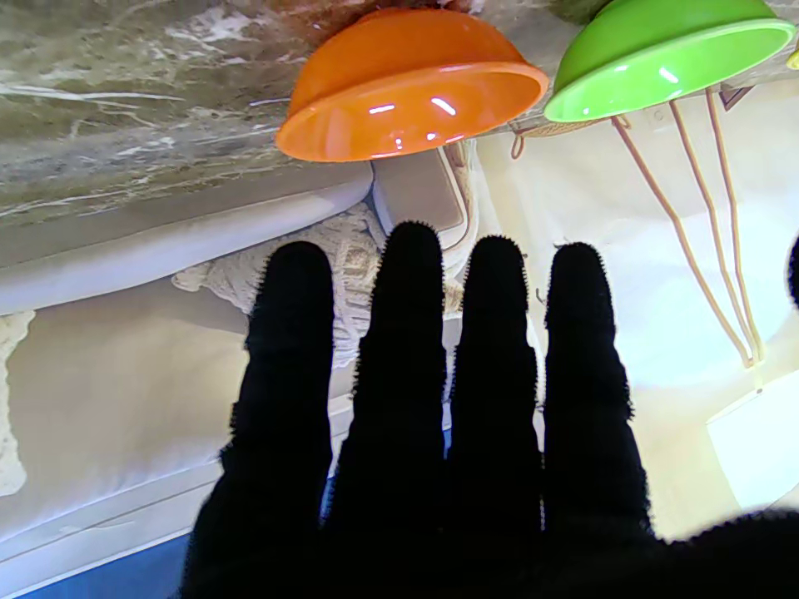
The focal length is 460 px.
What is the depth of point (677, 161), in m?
0.710
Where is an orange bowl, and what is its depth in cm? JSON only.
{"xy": [419, 77], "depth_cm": 18.7}
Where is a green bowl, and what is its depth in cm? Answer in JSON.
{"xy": [657, 48], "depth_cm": 23.0}
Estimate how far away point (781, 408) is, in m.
0.705
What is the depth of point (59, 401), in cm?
44.4
